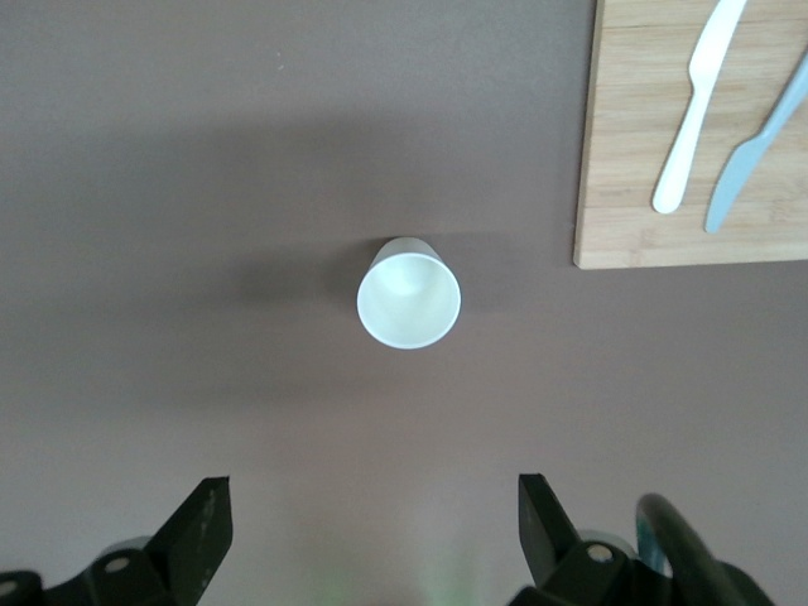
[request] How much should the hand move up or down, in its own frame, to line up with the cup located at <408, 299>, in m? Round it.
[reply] The TCP, moving up or down in the tool frame to center on the cup located at <408, 299>, needs to go 0.03 meters up.
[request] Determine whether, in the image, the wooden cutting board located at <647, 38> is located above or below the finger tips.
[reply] The wooden cutting board located at <647, 38> appears above the finger tips in the image.
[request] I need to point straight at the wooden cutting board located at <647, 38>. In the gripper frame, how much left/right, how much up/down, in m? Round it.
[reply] Move the gripper 0.19 meters right and 0.23 meters up.
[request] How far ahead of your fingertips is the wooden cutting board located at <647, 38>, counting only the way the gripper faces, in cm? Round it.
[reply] 22 centimeters more.
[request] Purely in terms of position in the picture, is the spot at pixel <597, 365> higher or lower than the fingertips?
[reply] The spot at pixel <597, 365> is higher in the picture.
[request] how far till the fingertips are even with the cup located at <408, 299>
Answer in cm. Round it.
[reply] 28 centimeters.
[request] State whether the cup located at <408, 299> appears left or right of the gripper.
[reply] I'd say right.
